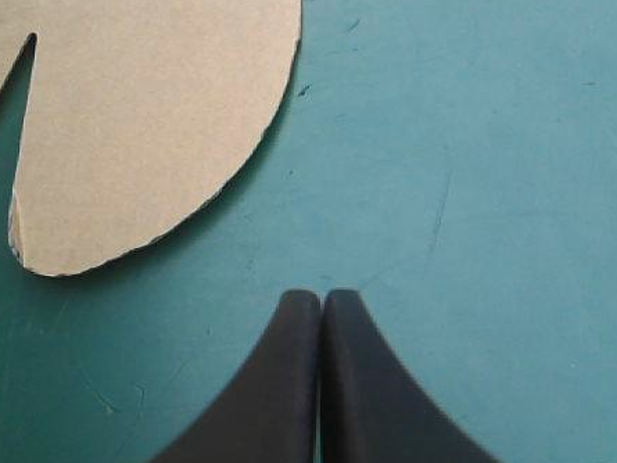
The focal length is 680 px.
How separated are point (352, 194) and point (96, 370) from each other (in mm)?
99

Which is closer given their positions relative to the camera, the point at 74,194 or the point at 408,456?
the point at 408,456

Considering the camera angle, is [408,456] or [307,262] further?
[307,262]

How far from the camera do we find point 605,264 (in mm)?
222

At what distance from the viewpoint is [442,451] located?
0.075m

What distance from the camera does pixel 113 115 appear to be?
245mm

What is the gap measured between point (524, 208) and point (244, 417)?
0.556 feet

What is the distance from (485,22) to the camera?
248mm

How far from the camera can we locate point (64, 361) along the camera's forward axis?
0.735ft

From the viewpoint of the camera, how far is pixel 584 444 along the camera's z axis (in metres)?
0.209

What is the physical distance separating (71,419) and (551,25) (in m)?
0.211

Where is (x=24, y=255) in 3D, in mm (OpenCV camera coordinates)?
(-95, 8, 233)

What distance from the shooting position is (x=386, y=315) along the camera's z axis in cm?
22.2

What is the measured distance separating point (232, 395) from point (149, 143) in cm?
17.0

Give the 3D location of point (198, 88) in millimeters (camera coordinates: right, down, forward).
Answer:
(-40, -52, 246)

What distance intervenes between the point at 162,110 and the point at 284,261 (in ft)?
0.236

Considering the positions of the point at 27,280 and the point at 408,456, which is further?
the point at 27,280

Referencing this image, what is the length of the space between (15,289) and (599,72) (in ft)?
0.701

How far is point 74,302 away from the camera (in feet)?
0.751

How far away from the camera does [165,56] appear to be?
251 mm

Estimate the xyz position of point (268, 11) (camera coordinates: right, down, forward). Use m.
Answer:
(-0.015, -0.083, 0.253)
